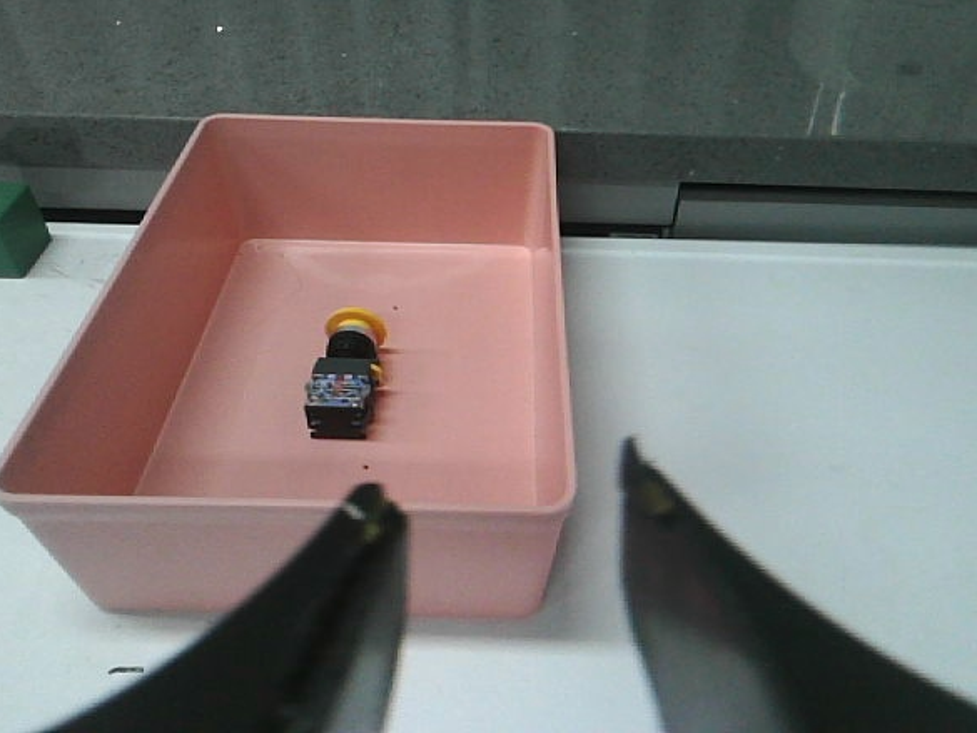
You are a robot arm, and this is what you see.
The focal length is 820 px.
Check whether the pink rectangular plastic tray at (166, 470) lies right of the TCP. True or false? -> false
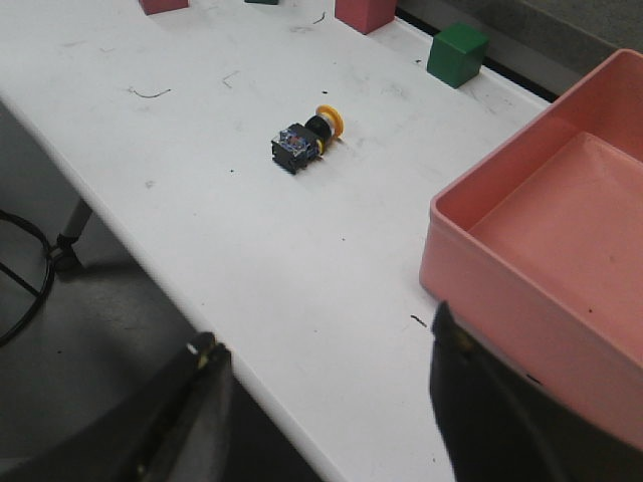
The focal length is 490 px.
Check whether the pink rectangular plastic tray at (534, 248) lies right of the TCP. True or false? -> true
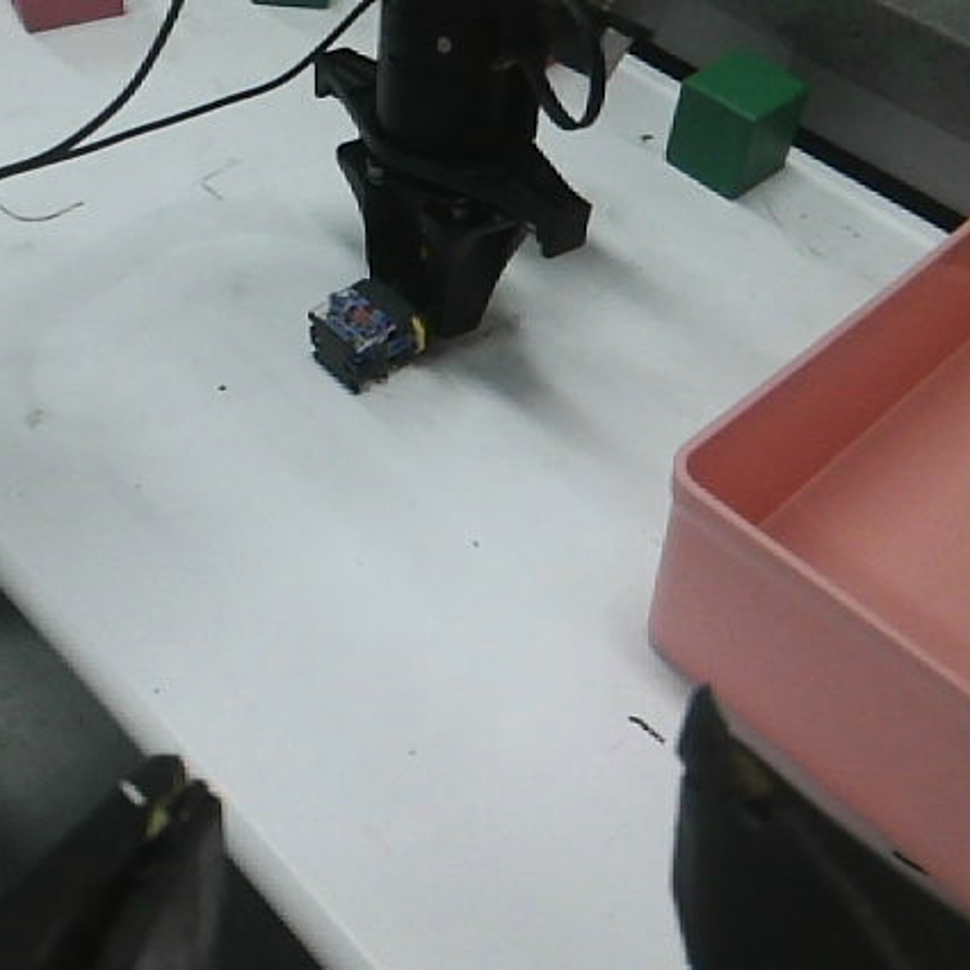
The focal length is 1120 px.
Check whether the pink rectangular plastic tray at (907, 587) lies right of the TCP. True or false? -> true
